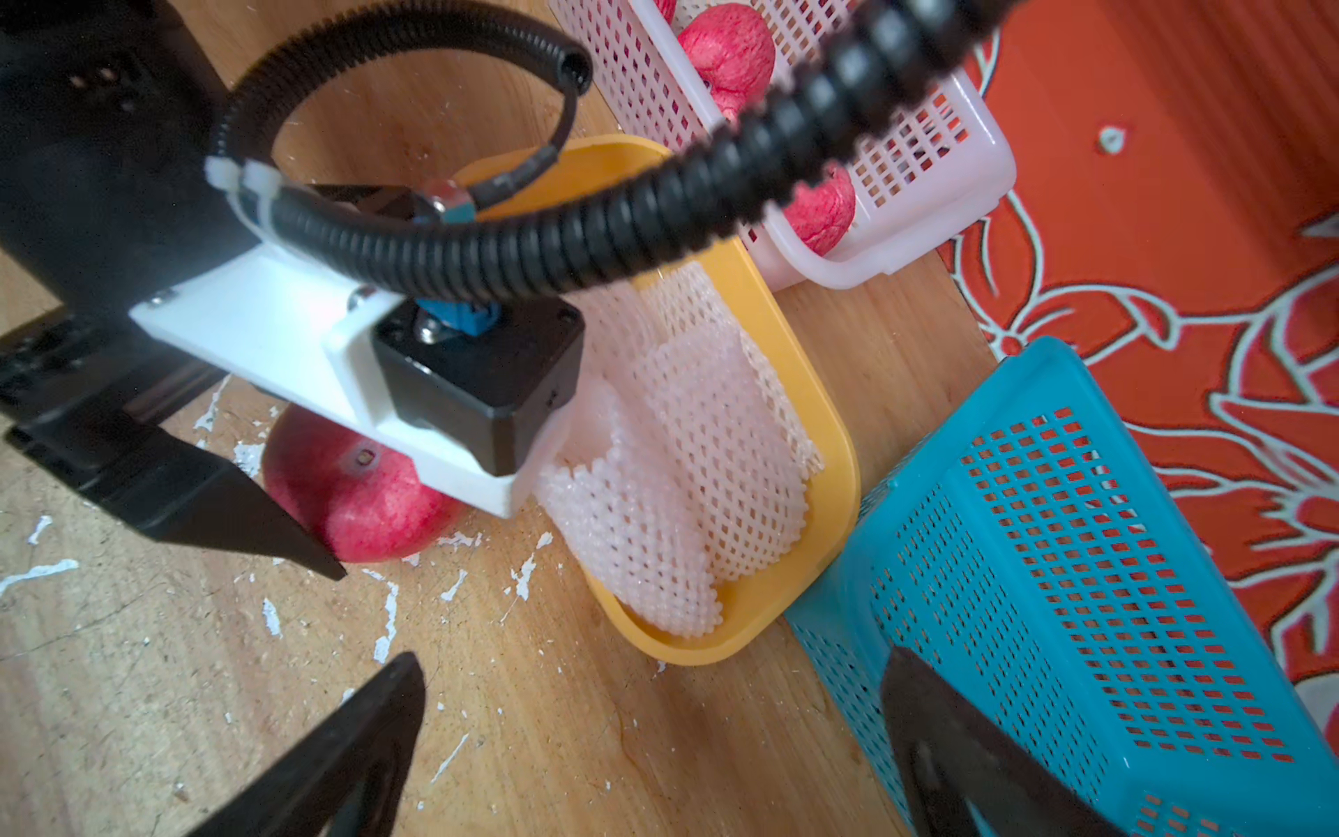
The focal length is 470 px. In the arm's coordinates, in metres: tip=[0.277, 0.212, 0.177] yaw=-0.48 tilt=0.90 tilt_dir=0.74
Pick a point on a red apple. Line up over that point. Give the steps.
Red apple: pixel (346, 486)
Where the gripper would land: (529, 628)
Error right in the image ≈ -0.078 m
Error up in the image ≈ 0.045 m
Image right, in the arm's axes = (cos(yaw), sin(yaw)) = (cos(-0.48), sin(-0.48)) = (0.887, -0.462)
Image up, in the arm's axes = (-sin(yaw), cos(yaw)) = (0.462, 0.887)
Move = error right * image right + error up * image up = -0.078 * (0.887, -0.462) + 0.045 * (0.462, 0.887) = (-0.048, 0.076) m
New position = tip + move = (0.277, 0.212) + (-0.048, 0.076) = (0.229, 0.288) m
Distance to move = sqrt((-0.048)^2 + 0.076^2) = 0.090 m
Lined up to begin with (within 0.02 m)? 0.090 >= 0.02, so no
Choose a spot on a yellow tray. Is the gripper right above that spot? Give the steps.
Yellow tray: pixel (802, 562)
Where the gripper would land: (529, 628)
Error right in the image ≈ 0.123 m
Error up in the image ≈ 0.030 m
Image right, in the arm's axes = (cos(yaw), sin(yaw)) = (cos(-0.48), sin(-0.48)) = (0.887, -0.462)
Image up, in the arm's axes = (-sin(yaw), cos(yaw)) = (0.462, 0.887)
Move = error right * image right + error up * image up = 0.123 * (0.887, -0.462) + 0.030 * (0.462, 0.887) = (0.123, -0.030) m
New position = tip + move = (0.277, 0.212) + (0.123, -0.030) = (0.400, 0.182) m
Distance to move = sqrt(0.123^2 + (-0.030)^2) = 0.127 m
Lined up (within 0.02 m)? 0.127 >= 0.02, so no
